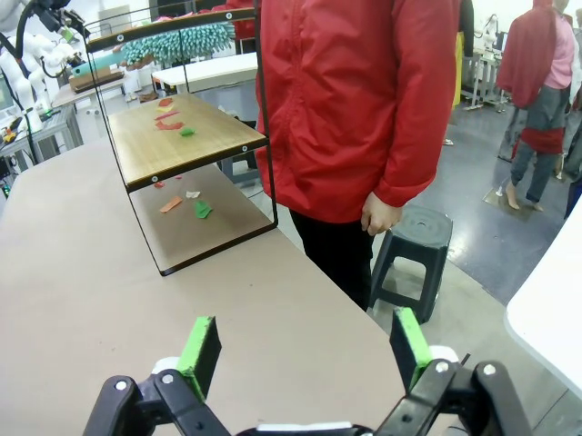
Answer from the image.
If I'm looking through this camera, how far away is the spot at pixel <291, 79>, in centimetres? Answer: 57.1 cm
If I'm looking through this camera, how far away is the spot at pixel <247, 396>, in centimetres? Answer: 32.0 cm
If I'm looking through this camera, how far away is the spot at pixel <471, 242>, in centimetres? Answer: 172.2 cm
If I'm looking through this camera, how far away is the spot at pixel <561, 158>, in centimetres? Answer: 218.8 cm
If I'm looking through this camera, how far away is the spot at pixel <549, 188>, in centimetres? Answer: 214.1 cm
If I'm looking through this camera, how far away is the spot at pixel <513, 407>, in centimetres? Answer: 6.6 cm
